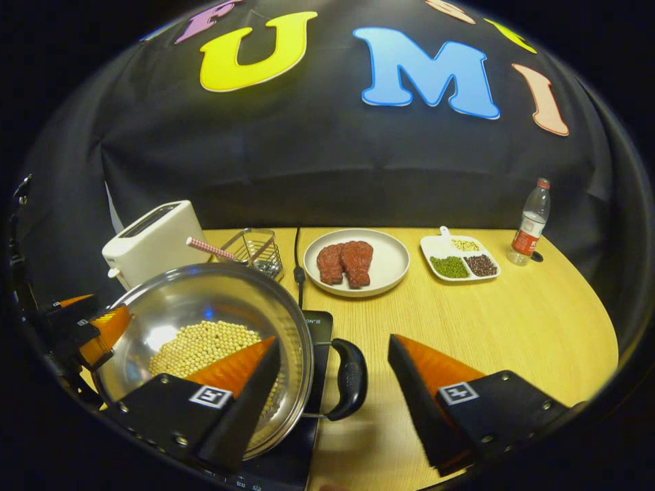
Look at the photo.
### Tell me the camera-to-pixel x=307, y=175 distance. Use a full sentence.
Measured from the camera, pixel x=307, y=175 is 49.1 cm away.

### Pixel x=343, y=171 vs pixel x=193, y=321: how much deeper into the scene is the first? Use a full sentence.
From the viewpoint, pixel x=343, y=171 is farther than pixel x=193, y=321 by approximately 24.3 cm.

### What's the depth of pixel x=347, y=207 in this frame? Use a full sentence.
The distance from the camera to pixel x=347, y=207 is 53.0 cm.

